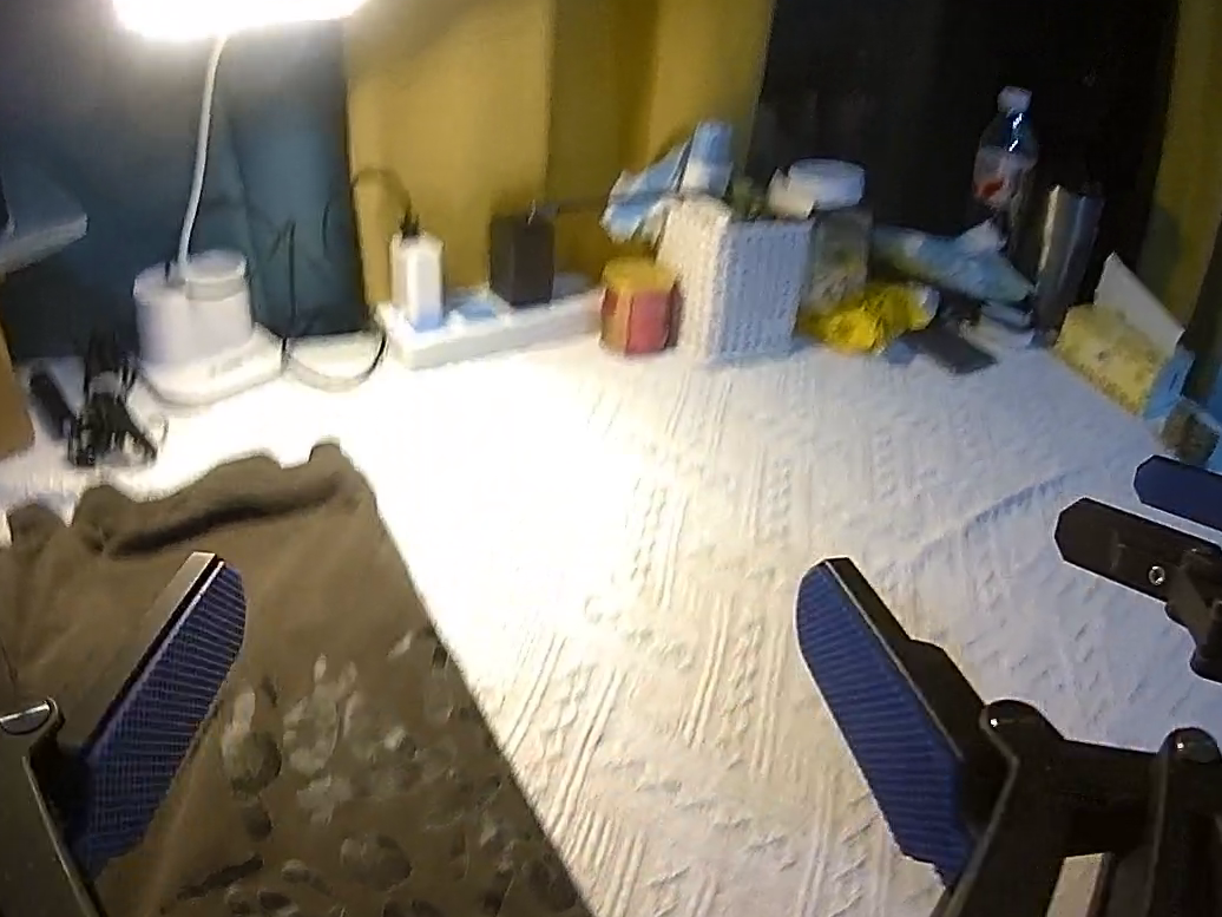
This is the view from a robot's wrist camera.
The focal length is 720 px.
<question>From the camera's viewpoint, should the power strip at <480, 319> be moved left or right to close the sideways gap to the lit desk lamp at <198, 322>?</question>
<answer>Left</answer>
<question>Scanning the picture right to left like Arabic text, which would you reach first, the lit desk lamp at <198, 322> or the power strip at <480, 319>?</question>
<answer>The power strip</answer>
